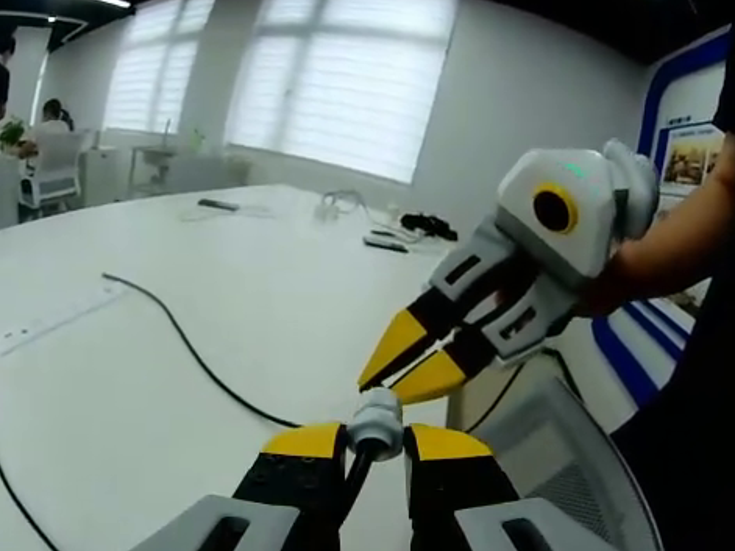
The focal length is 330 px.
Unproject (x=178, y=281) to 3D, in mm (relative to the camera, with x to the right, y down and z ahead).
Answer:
(-383, 12, 592)

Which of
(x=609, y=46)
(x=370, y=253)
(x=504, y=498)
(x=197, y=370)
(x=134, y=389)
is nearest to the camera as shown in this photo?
(x=504, y=498)

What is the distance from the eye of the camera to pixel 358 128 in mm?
2408

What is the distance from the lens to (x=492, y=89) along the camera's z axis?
2007mm

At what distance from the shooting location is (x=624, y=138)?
1.76 meters

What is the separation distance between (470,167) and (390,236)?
3.914ft

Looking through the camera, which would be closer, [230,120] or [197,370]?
[197,370]

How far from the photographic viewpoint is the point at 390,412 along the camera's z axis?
121 mm

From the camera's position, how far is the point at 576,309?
0.17 m

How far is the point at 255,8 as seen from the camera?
2.28 m

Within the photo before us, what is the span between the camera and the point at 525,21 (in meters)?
1.75

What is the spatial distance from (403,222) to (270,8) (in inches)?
100.44

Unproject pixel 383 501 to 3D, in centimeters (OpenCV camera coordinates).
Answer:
(1.5, 23.4, 28.4)

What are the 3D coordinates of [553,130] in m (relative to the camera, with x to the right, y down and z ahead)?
(1.335, -1.052, 1.946)

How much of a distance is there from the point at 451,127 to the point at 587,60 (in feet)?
4.25

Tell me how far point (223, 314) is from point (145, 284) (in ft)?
0.62

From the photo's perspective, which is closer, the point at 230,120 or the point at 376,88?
the point at 376,88

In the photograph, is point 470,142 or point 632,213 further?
point 470,142

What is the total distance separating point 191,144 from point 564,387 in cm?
354.9

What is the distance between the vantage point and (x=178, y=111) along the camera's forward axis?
2780 millimetres

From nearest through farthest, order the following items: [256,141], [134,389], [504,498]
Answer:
[504,498]
[134,389]
[256,141]

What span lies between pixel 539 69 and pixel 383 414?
265.5 cm

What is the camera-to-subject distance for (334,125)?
2.44 meters
